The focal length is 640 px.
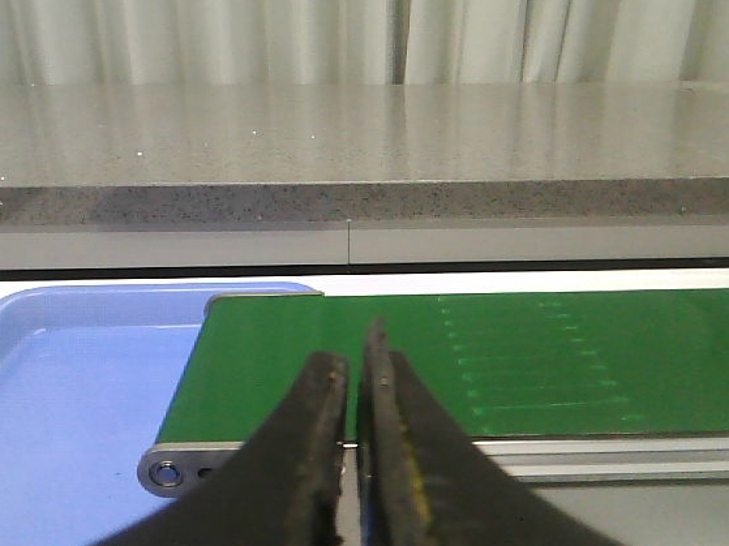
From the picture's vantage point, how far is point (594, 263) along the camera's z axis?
0.64 meters

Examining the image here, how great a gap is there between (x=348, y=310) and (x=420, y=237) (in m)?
0.22

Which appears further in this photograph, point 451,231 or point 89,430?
point 451,231

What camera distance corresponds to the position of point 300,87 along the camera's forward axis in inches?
44.23

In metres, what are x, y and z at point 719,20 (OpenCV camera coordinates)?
(0.642, -0.459, 1.155)

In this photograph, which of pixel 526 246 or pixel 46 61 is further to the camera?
pixel 46 61

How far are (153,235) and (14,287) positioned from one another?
0.456 feet

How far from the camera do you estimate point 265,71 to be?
3.855 ft

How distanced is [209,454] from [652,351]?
253 mm

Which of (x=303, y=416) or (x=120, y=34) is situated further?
(x=120, y=34)

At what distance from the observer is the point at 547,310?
42.3 centimetres

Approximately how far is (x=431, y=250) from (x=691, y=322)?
269mm

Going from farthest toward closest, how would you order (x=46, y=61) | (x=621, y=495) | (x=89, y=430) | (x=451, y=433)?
1. (x=46, y=61)
2. (x=89, y=430)
3. (x=621, y=495)
4. (x=451, y=433)

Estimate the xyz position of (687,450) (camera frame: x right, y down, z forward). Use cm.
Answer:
(15.3, 8.4, 31.1)

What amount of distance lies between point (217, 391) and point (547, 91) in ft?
2.98

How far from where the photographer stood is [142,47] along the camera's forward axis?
113.0 cm

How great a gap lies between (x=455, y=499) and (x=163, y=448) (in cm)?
25.9

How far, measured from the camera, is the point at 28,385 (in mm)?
461

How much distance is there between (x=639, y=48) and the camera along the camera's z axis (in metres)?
1.17

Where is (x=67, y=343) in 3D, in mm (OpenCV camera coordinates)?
(-236, 56, 513)

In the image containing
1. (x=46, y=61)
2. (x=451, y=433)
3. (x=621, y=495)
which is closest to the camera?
(x=451, y=433)

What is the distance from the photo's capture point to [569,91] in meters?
1.08

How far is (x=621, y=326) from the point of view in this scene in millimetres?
404
